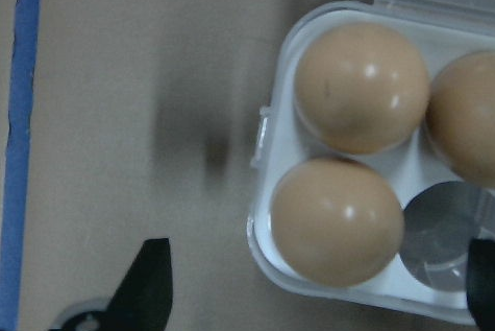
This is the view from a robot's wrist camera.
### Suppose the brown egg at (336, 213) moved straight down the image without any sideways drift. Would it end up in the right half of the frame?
yes

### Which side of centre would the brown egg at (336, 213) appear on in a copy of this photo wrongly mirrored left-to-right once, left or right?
left

